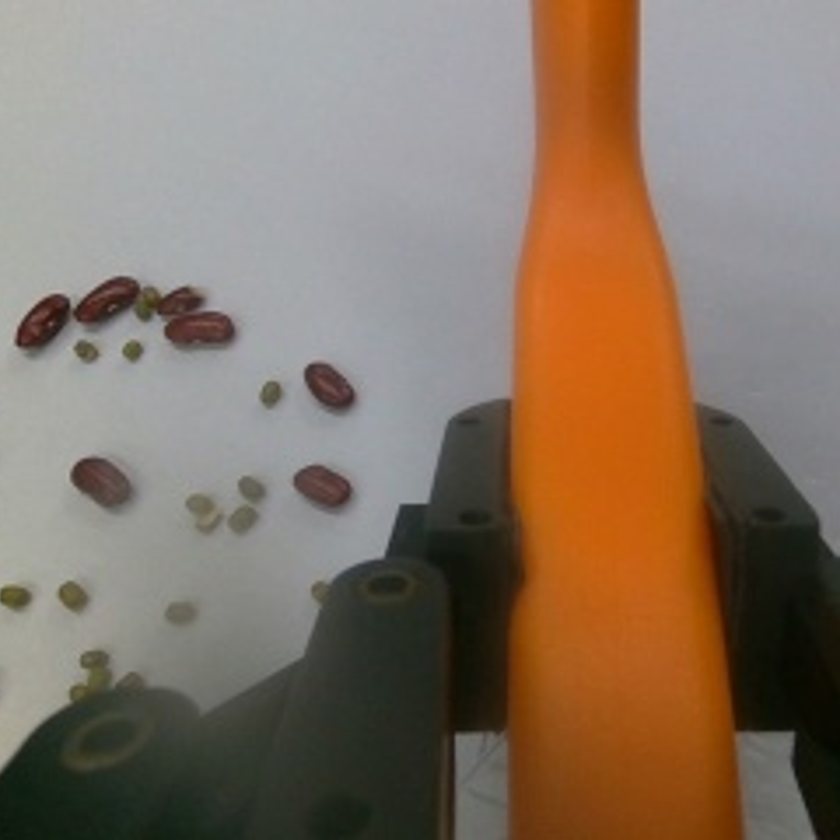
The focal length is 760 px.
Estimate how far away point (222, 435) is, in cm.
16.9
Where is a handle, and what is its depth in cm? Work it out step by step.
Pixel: (603, 435)
Opposite edges: (512, 420), (694, 420)
Apparent size = 694 − 512 = 182 px
Actual size ≈ 2.1 cm
Distance = focal length × actual size ÷ apparent size = 760 × 2.1 ÷ 182 = 8.8 cm
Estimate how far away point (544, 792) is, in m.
0.069
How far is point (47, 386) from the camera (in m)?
0.179
